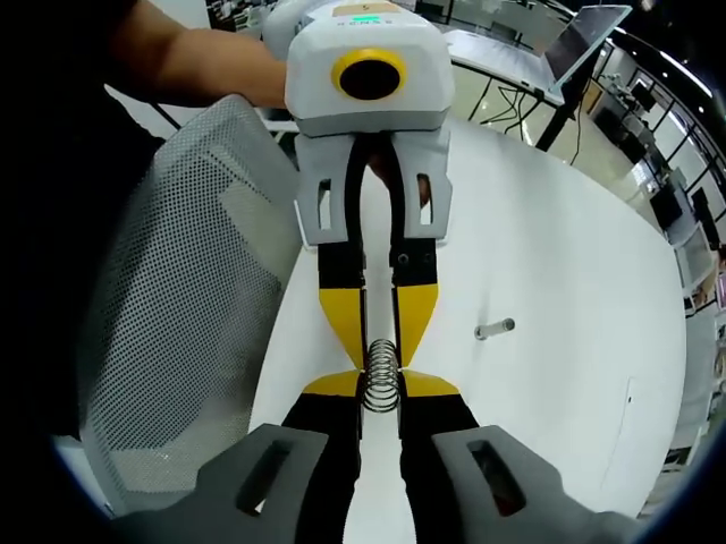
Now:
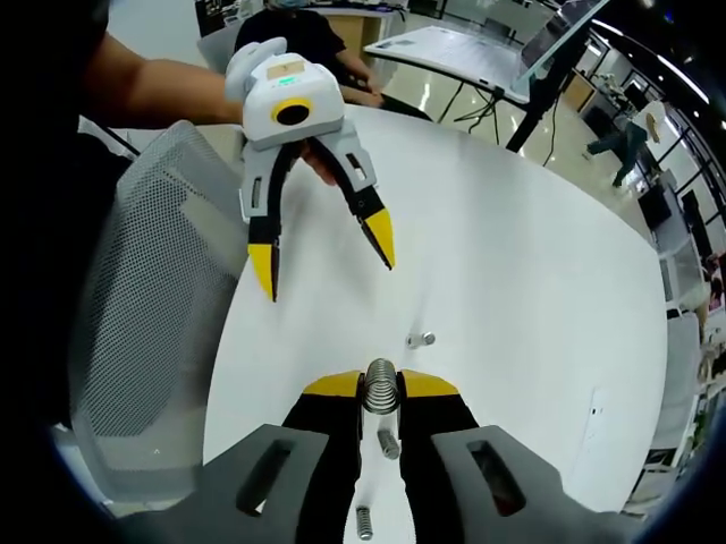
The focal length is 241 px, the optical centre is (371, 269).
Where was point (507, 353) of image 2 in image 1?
[559, 345]
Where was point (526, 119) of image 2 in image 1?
[554, 120]
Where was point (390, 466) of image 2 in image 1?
hidden
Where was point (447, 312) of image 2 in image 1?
[507, 306]
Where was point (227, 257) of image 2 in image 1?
[272, 252]
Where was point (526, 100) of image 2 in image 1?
[562, 102]
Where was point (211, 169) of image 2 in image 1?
[261, 153]
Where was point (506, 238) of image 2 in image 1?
[550, 235]
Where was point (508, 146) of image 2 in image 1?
[538, 146]
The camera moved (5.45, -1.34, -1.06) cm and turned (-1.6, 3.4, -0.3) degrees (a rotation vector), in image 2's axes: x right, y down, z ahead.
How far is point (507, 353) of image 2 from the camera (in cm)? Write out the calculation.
Match in image 1: (559, 345)
Lens distortion: too large to triangulate
Depth ≈ 25.4 cm
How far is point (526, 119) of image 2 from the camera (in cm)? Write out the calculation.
Match in image 1: (554, 120)
Lens distortion: too large to triangulate
Depth ≈ 39.3 cm
